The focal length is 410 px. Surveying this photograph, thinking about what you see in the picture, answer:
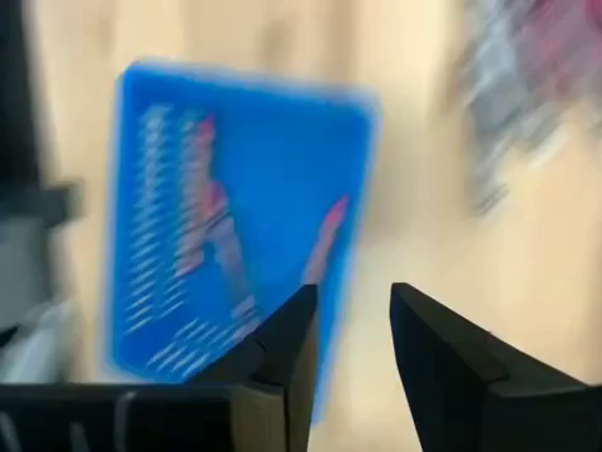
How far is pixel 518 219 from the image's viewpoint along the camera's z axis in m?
0.20

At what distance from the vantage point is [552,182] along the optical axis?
0.618 feet

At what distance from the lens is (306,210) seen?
22.5 centimetres

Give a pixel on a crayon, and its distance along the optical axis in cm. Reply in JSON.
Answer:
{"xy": [326, 239], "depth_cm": 22.0}

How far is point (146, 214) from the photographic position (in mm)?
210

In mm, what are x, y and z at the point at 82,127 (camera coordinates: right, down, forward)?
(-136, -61, 259)

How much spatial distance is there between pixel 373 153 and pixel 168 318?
0.15 meters

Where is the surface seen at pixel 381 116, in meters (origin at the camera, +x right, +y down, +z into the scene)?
(0.041, -0.056, 0.206)

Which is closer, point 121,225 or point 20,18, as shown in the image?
point 121,225

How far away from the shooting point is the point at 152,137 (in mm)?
201

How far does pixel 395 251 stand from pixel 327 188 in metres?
0.05

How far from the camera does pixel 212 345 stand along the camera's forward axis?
0.23 m

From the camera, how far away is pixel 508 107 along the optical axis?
0.600 ft

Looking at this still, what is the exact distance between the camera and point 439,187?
0.669ft

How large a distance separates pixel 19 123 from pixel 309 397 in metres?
0.28

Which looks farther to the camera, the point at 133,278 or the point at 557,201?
the point at 133,278

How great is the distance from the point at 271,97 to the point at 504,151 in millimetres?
113
